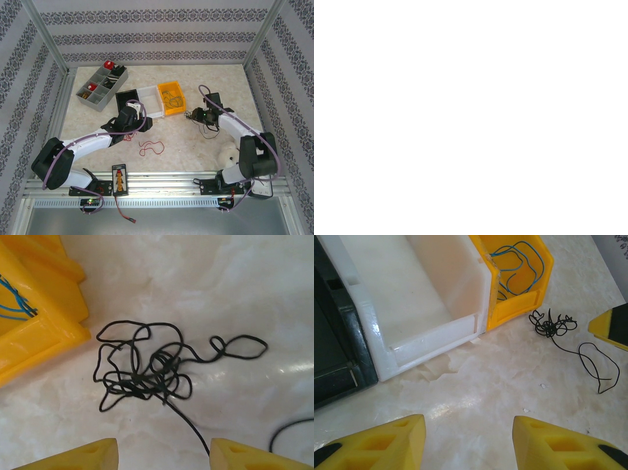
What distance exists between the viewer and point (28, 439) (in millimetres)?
194

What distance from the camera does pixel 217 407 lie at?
0.141 metres

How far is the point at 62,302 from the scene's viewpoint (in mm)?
140

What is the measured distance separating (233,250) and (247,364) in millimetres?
70

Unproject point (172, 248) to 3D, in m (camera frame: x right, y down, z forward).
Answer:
(0.010, -0.069, 0.153)

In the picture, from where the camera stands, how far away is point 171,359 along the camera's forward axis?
0.491ft

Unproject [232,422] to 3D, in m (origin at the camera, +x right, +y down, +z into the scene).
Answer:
(0.046, 0.043, 0.137)

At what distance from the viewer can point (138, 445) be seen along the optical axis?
0.521 feet

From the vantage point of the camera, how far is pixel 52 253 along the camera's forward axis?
0.466 ft

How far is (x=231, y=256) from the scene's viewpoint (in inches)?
5.51

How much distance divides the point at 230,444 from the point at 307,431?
0.237 ft

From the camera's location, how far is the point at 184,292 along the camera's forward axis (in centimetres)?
15.0

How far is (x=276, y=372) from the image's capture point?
0.425ft

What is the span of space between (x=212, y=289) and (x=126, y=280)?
6.1 cm

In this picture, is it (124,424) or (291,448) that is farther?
(124,424)

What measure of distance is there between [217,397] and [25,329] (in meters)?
0.123

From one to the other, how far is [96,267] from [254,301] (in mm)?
114

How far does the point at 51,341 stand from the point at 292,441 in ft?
0.506

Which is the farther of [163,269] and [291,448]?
[163,269]

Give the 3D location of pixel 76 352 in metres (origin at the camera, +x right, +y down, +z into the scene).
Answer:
(-0.062, 0.000, 0.179)

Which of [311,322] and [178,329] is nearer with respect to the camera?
[311,322]
